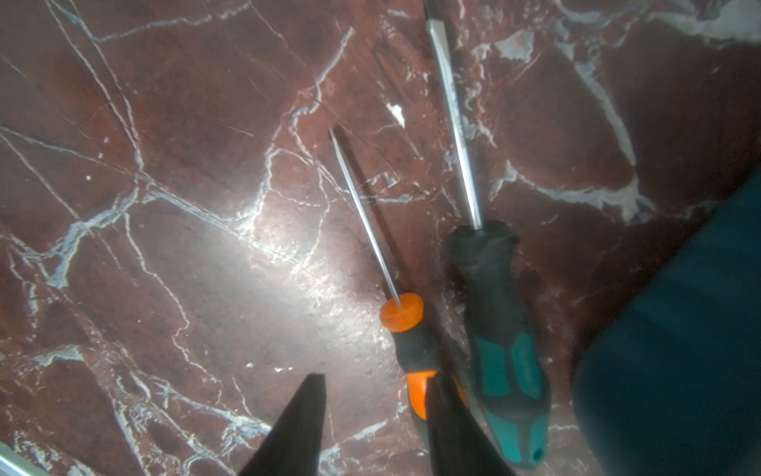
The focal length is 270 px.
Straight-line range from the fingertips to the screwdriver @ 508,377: 50 mm.
